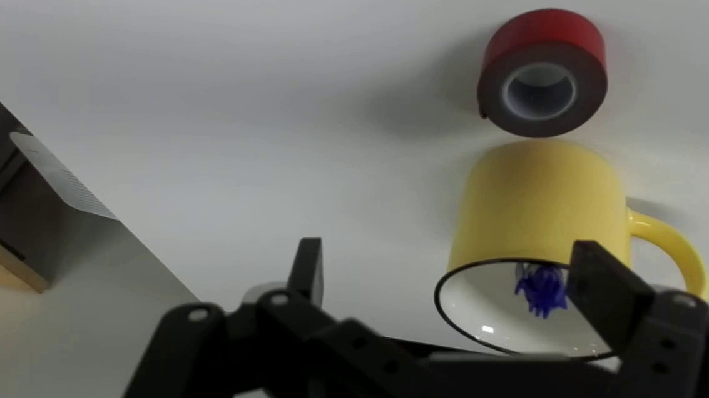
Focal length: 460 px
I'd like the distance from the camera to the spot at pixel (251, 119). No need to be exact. The estimated depth of the spot at pixel (251, 119) from the camera is 30 cm.
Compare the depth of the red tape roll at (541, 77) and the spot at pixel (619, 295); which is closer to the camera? Between the red tape roll at (541, 77) and the spot at pixel (619, 295), the lens is nearest to the spot at pixel (619, 295).
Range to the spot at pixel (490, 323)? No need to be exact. Measured from the camera, the spot at pixel (490, 323) is 26 cm away.
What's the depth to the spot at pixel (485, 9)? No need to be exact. From where the picture was taken, the spot at pixel (485, 9) is about 20 cm away.
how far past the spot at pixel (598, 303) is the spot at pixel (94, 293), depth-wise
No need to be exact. The camera's distance to the spot at pixel (94, 293) is greater than its distance to the spot at pixel (598, 303) by 86 cm.
